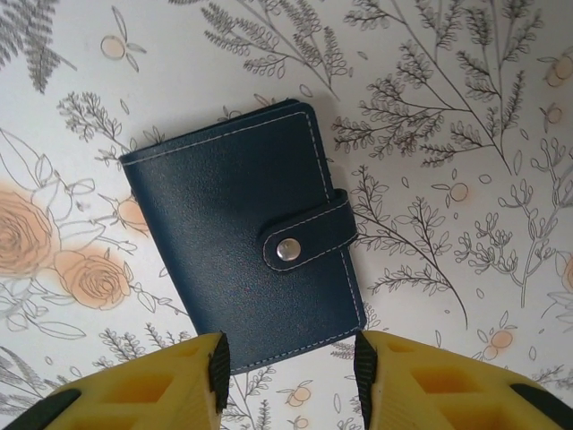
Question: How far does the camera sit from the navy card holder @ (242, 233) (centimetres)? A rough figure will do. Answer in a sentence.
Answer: In this image, the depth of the navy card holder @ (242, 233) is roughly 14 cm.

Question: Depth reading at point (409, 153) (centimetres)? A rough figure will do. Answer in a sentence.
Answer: Point (409, 153) appears at a camera distance of 16 cm.

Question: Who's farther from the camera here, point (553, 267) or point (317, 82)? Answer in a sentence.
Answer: Between point (553, 267) and point (317, 82), the more distant from the lens is point (553, 267).

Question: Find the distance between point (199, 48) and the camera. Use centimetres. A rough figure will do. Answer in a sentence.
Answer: The camera is separated from point (199, 48) by 13 cm.

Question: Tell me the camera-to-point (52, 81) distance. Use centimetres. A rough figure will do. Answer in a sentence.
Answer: Point (52, 81) is at a depth of 13 cm.

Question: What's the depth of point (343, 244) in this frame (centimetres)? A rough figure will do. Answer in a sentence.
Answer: Point (343, 244) lies at roughly 15 cm from the camera.

